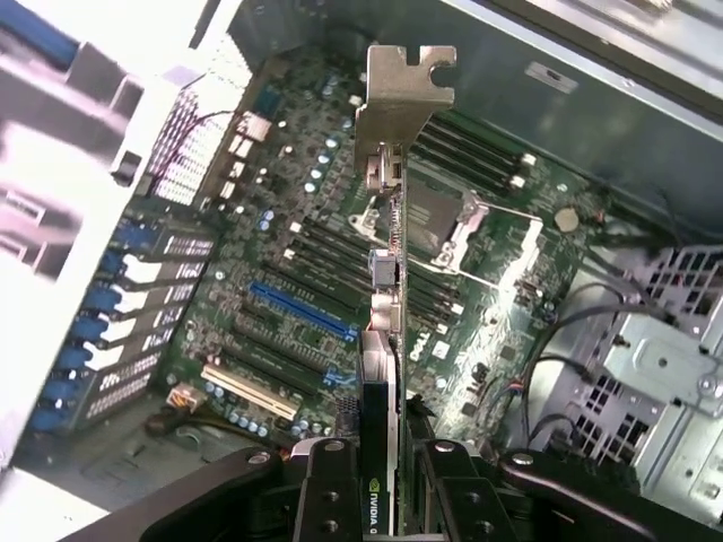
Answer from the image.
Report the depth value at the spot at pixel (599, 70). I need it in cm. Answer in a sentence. The camera sees the spot at pixel (599, 70) at a depth of 22.7 cm.
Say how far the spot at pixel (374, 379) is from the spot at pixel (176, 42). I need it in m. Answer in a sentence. The vector from the spot at pixel (374, 379) to the spot at pixel (176, 42) has a length of 0.220 m.
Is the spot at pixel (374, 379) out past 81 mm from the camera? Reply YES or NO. YES
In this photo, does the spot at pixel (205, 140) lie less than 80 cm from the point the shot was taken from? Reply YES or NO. YES
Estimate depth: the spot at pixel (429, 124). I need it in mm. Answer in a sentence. From where the picture was taken, the spot at pixel (429, 124) is about 371 mm away.
